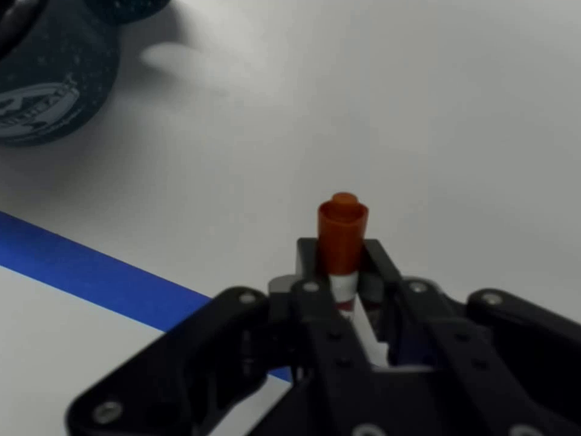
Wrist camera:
Camera-to-dark teal mug near <47, 97> range?
Depth: 165 millimetres.
Find the real distance, not the image one, between pixel <155, 197> and the dark teal mug near <47, 97>.
Estimated: 68 millimetres.
I'd like the distance from the camera to pixel <304, 125>.
It's about 228 millimetres away.
Report the point-to-point distance between pixel <304, 125> and pixel <40, 59>.
Best guess: 124 millimetres.
How far off is pixel <204, 326> from pixel <351, 41>?
About 180 millimetres apart.
What's the straight distance from pixel <12, 330> over to pixel <324, 258>?
About 158 millimetres apart.
What is the depth value of pixel <40, 59>?
It's roughly 144 millimetres from the lens.
What is the depth value of pixel <351, 41>?
About 233 millimetres from the camera.
